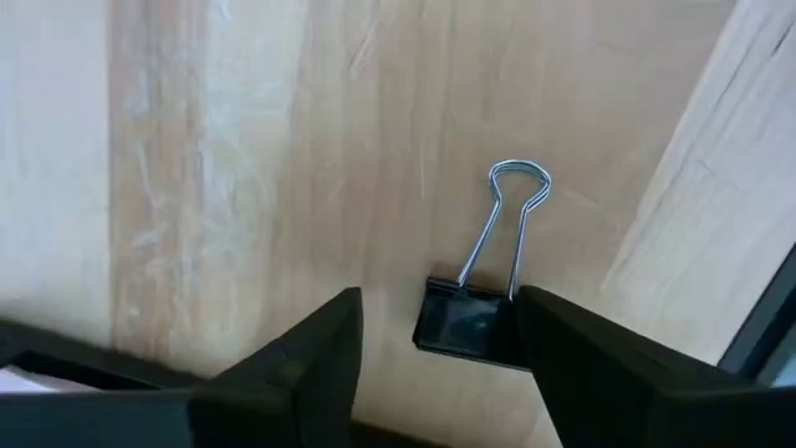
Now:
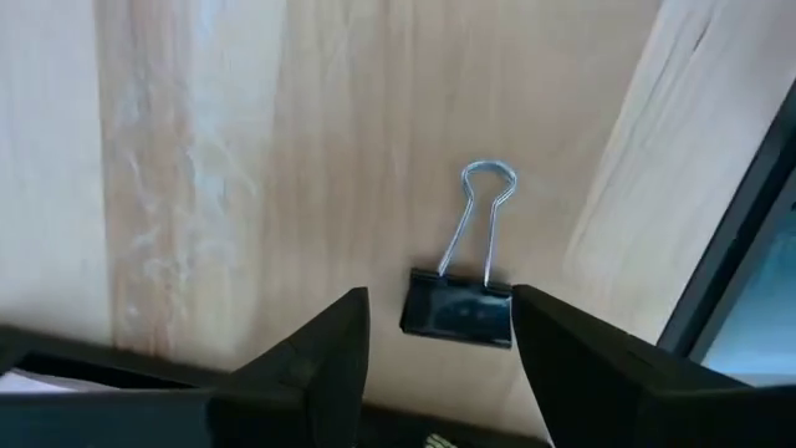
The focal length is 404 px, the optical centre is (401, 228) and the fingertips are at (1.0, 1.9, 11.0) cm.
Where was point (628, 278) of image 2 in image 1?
[677, 308]
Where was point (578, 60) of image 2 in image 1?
[636, 61]
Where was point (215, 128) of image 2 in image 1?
[229, 121]
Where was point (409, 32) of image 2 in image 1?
[446, 28]
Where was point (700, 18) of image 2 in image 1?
[783, 19]
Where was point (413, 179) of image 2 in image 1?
[438, 181]
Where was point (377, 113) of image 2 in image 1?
[404, 110]
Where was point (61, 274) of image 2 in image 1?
[61, 271]
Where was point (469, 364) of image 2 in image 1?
[489, 389]
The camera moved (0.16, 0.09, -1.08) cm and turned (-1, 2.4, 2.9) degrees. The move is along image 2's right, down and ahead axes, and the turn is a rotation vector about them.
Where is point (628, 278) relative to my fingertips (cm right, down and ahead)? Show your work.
In image 1: (677, 308)
Lens distortion: small
Corrected for the turn = (677, 308) rotated by (1, -2.4, -2.9) degrees = (655, 285)
Shift in x = 655 - 628 = 27 px
Pixels from centre = 655 - 401 = 254 px
Depth = (focal length * move right - pixels from centre * move ahead) / shift = (404 * 0.16 - 254 * (-1.08)) / 27 = (64.64 - (-274.32)) / 27 = 338.96 / 27 = 12.6 cm
Right of the camera = (x - centre x) * depth / focal length = (628 - 401) * 12.6 / 404 = 7.1 cm
Down from the camera = (y - centre y) * depth / focal length = (278 - 228) * 12.6 / 404 = 1.6 cm
From the fingertips = (right, down, depth) - fingertips = (7.1, 1.6, 12.6) - (1.0, 1.9, 11.0) = (6.1, -0.3, 1.6) cm
If I closed now, would that point be between the fingertips? no
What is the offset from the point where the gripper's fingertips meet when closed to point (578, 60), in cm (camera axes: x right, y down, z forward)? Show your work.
In image 1: (636, 61)
Lens distortion: small
Corrected for the turn = (636, 61) rotated by (1, -2.4, -2.9) degrees = (607, 45)
Shift in x = 607 - 578 = 29 px
Pixels from centre = 607 - 401 = 206 px
Depth = (focal length * move right - pixels from centre * move ahead) / shift = (404 * 0.16 - 206 * (-1.08)) / 29 = (64.64 - (-222.48)) / 29 = 287.12 / 29 = 9.9 cm
Right of the camera = (x - centre x) * depth / focal length = (578 - 401) * 9.9 / 404 = 4.3 cm
Down from the camera = (y - centre y) * depth / focal length = (60 - 228) * 9.9 / 404 = -4.1 cm
From the fingertips = (right, down, depth) - fingertips = (4.3, -4.1, 9.9) - (1.0, 1.9, 11.0) = (3.3, -6.0, -1.1) cm
If I closed now, would that point be between the fingertips? no
